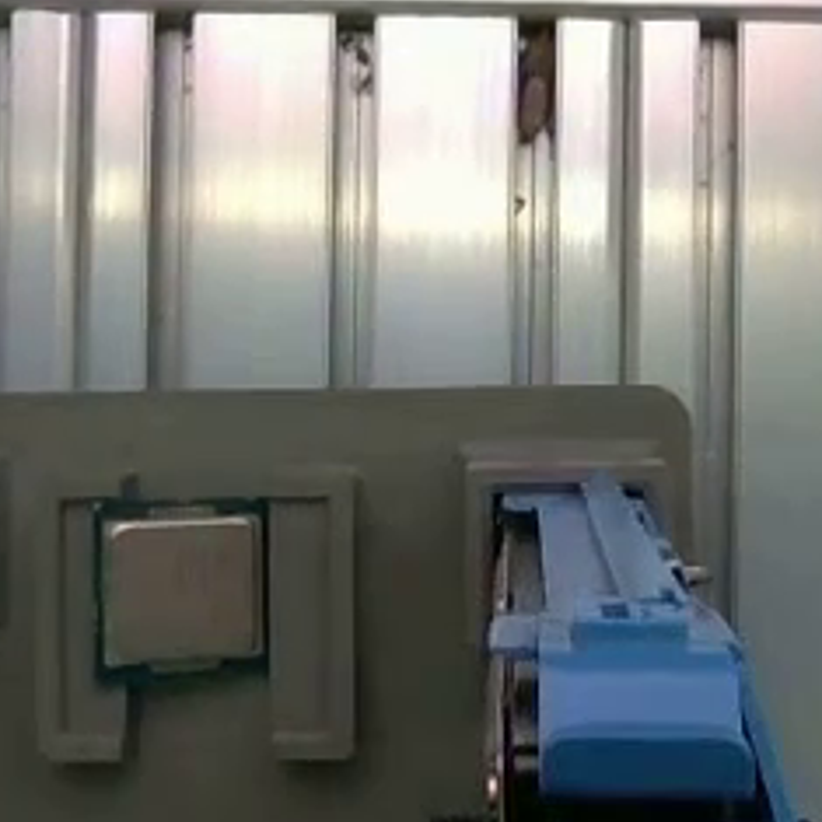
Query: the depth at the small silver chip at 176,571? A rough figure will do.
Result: Around 284 mm
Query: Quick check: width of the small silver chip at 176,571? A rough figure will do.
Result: Around 32 mm
